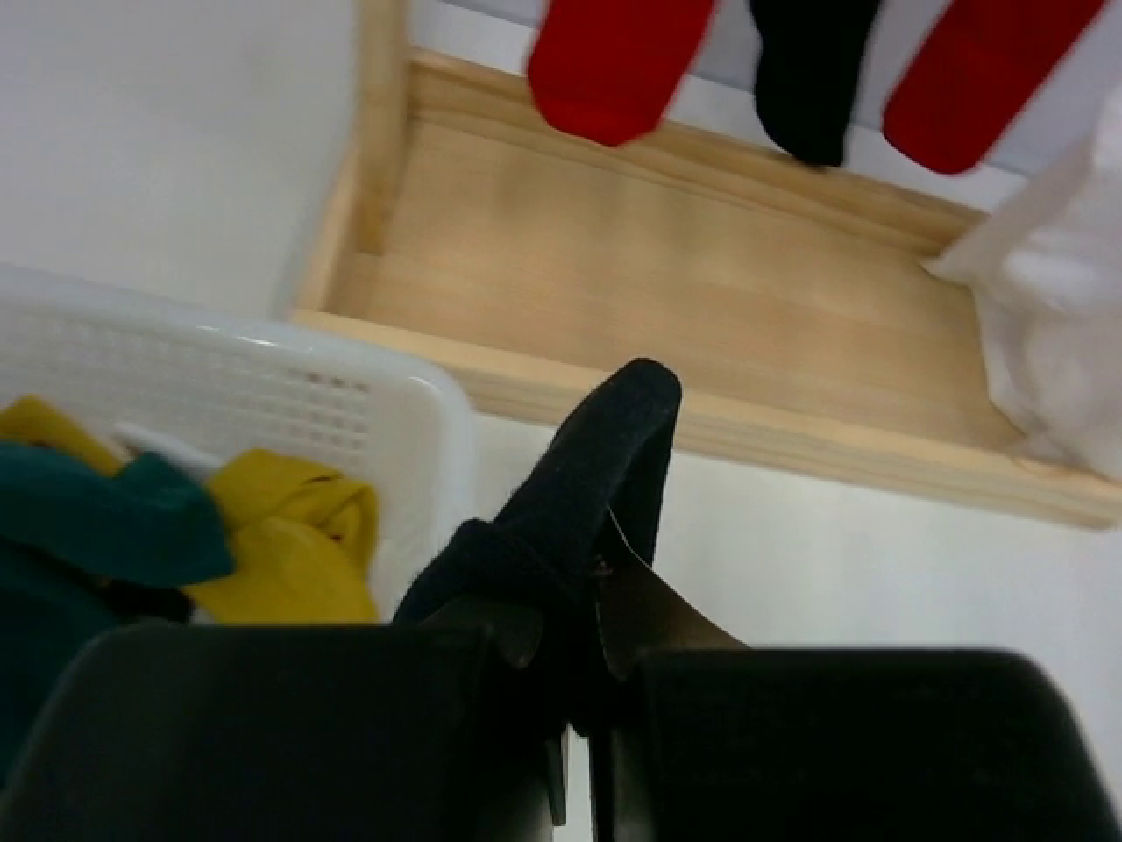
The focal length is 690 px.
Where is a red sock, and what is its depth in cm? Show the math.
Location: (609, 60)
Edge pixels: (528, 73), (682, 73)
Apparent span = 682 - 528 = 154 px
True span ≈ 7.8 cm
Depth = focal length · true span / apparent span = 690 · 7.8 / 154 = 34.9 cm
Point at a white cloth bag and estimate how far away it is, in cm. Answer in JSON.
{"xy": [1042, 262], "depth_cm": 46.8}
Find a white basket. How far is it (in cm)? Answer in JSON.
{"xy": [228, 385], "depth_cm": 30.3}
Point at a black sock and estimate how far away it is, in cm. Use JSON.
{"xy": [809, 71], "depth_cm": 45.5}
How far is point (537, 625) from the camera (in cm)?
8.0
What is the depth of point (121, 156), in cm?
42.3
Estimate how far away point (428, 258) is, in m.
0.45
